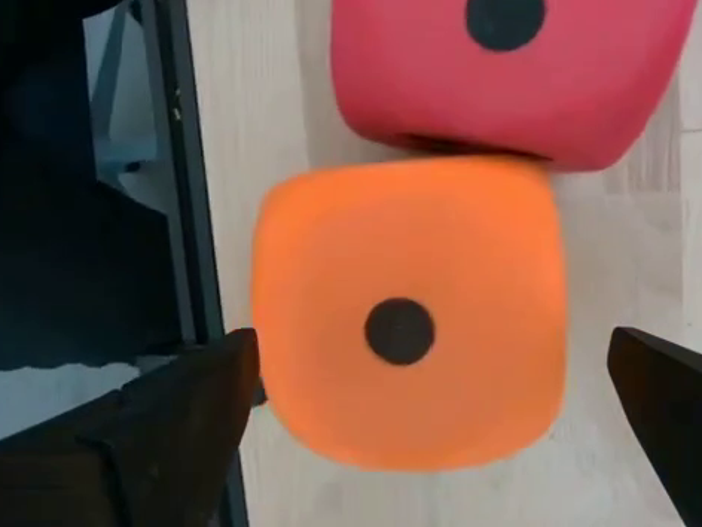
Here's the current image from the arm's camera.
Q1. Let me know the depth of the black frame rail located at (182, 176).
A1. About 19.3 centimeters

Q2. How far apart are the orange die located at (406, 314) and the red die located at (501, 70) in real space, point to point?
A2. About 5.8 centimeters

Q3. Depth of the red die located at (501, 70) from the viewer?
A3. About 9.9 centimeters

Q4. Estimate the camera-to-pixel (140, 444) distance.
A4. About 6.7 centimeters

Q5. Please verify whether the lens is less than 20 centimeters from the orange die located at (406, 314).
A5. Yep

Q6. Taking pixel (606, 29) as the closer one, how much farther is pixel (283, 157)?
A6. About 9.1 centimeters

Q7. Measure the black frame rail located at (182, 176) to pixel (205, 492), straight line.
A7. About 13.8 centimeters

